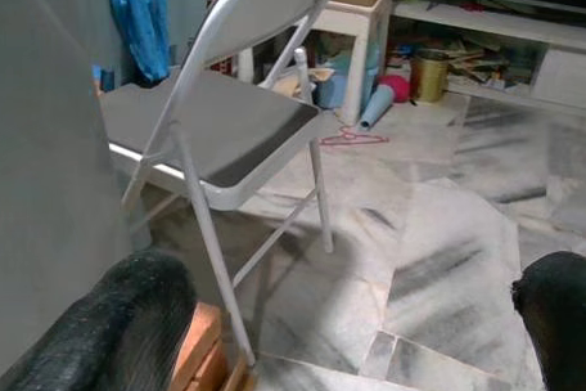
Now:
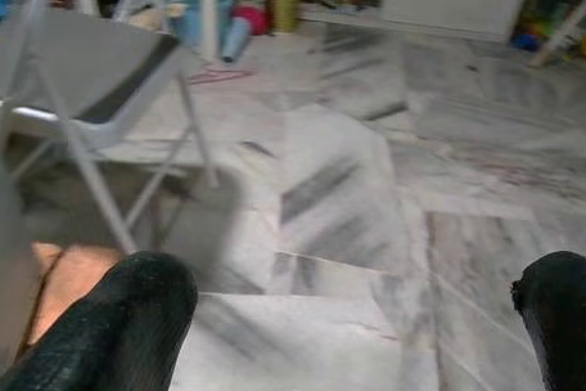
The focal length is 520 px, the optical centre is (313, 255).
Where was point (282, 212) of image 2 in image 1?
[391, 289]
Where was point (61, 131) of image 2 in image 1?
[188, 190]
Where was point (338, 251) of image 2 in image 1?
[444, 341]
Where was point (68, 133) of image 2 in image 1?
[194, 193]
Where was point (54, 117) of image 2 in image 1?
[184, 177]
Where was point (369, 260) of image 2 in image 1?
[476, 358]
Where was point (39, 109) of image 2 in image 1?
[173, 168]
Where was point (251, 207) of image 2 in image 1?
[361, 278]
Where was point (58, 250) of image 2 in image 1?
hidden
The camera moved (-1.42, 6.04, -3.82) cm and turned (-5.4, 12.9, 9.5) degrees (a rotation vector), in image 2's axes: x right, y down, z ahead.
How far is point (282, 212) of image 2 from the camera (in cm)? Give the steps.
Same point in image 1: (391, 289)
Lens distortion: small
Without the rotation = (391, 289) rotated by (5.4, -12.9, -9.5) degrees = (274, 236)
Disparity in y = 236 - 212 = 24 px
Pixels from centre = 236 - 255 = -19 px
Depth = (focal length × move down - pixels from centre × move ahead) / disparity = (520 × 6.04 - (-19) × (-3.82)) / 24 = (3140.8 - 72.58) / 24 = 3068.22 / 24 = 127.8 cm
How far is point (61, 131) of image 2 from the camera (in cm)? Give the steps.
Same point in image 1: (188, 190)
Lens distortion: small
Without the rotation = (188, 190) rotated by (5.4, -12.9, -9.5) degrees = (37, 166)
Disparity in y = 166 - 131 = 35 px
Pixels from centre = 166 - 255 = -89 px
Depth = (focal length × move down - pixels from centre × move ahead) / disparity = (520 × 6.04 - (-89) × (-3.82)) / 35 = (3140.8 - 339.98) / 35 = 2800.82 / 35 = 80.0 cm
